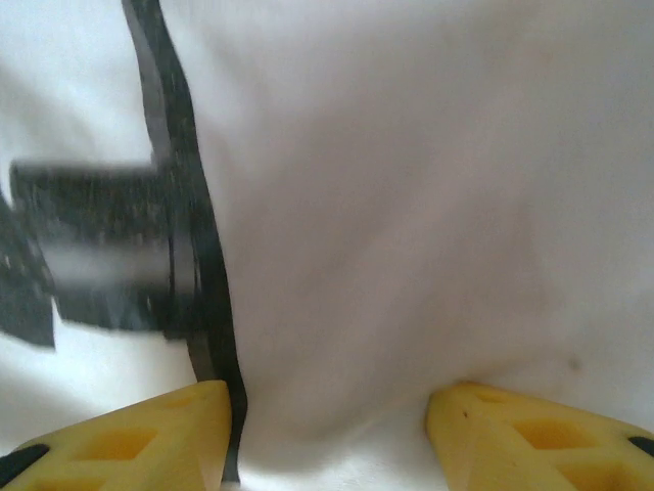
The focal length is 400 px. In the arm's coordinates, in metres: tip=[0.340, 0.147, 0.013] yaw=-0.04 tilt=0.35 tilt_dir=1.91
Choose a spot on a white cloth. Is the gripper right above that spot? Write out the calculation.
White cloth: pixel (430, 169)
Going straight down, the gripper lands at: (335, 396)
Error right in the image: about 0.021 m
Error up in the image: about 0.052 m
Image right, in the arm's axes = (cos(yaw), sin(yaw)) = (cos(-0.04), sin(-0.04)) = (0.999, -0.040)
Image up, in the arm's axes = (-sin(yaw), cos(yaw)) = (0.040, 0.999)
Move = error right * image right + error up * image up = 0.021 * (0.999, -0.040) + 0.052 * (0.040, 0.999) = (0.023, 0.051) m
Target = tip + move = (0.340, 0.147) + (0.023, 0.051) = (0.363, 0.198) m
Length of the move = sqrt(0.023^2 + 0.051^2) = 0.056 m
Lined up (within 0.02 m)? 0.056 >= 0.02, so no
